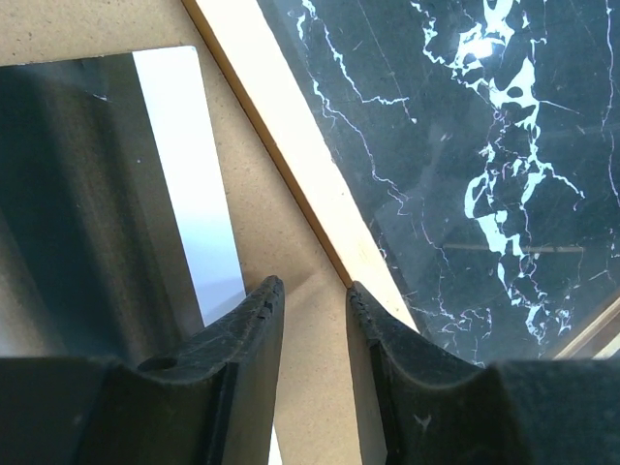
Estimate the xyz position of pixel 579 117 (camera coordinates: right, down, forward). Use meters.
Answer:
(0.138, -0.059, 0.209)

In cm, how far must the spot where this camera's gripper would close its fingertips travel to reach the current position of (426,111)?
8.5

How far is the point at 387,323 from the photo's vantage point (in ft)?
0.33

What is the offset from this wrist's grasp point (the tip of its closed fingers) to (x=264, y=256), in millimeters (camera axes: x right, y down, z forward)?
(-18, -10, 6)

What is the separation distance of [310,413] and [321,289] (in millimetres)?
62

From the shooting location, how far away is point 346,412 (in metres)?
0.20

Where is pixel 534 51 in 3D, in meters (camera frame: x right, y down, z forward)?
(0.100, -0.080, 0.183)

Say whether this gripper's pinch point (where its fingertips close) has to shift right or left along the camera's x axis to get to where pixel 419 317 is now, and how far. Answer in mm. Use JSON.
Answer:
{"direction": "right", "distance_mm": 54}

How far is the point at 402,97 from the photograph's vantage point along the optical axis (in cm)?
16.2

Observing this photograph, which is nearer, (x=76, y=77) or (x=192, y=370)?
(x=192, y=370)

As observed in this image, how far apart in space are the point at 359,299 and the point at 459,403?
0.259 feet

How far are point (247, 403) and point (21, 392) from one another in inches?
2.05

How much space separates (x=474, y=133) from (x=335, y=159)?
0.07 meters

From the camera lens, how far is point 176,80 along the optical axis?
0.12m

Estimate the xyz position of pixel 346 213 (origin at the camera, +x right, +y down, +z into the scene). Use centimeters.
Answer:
(1.4, -0.7, 16.1)

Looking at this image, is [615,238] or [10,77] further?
[615,238]

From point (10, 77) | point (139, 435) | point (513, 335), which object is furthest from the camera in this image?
point (513, 335)

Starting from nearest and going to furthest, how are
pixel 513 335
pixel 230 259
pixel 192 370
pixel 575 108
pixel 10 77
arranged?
pixel 192 370 → pixel 10 77 → pixel 230 259 → pixel 575 108 → pixel 513 335

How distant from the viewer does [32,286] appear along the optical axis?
0.12 meters

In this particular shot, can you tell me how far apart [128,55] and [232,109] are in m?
0.03

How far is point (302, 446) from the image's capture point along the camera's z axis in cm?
19.4

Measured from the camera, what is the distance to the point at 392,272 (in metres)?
0.19

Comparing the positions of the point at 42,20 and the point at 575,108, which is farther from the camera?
the point at 575,108

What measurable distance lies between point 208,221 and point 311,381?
8.9 cm

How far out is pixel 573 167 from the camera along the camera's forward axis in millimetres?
219

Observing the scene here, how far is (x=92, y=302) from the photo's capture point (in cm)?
13.2

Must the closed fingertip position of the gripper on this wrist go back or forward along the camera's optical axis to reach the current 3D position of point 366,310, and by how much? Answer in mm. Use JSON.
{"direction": "back", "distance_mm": 40}
